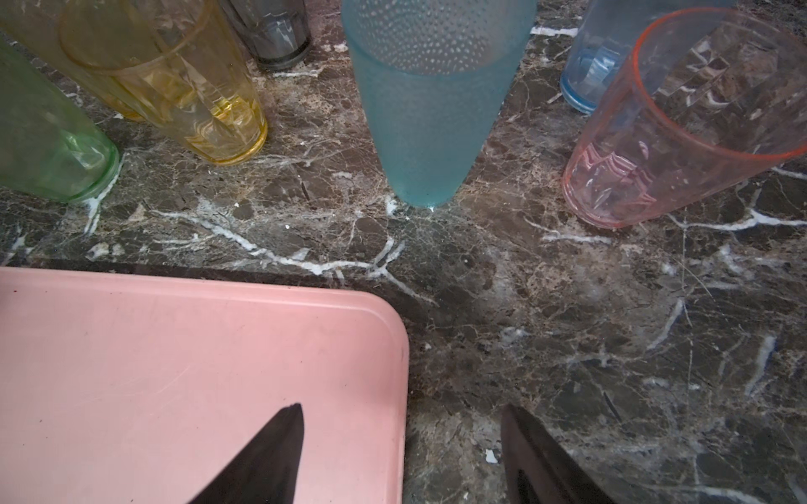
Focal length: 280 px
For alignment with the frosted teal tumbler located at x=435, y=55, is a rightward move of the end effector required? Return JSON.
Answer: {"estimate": true}
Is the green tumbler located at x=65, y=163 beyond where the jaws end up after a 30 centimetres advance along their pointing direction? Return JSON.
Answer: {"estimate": false}
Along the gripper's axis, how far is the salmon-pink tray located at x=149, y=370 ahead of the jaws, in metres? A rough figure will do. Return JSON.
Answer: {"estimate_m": 0.08}
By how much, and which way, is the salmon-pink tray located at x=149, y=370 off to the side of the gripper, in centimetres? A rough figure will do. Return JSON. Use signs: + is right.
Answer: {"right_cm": -16}
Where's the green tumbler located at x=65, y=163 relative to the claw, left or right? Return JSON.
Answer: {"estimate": "left"}
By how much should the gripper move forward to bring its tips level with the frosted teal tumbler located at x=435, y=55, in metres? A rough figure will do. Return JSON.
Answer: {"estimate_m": 0.07}
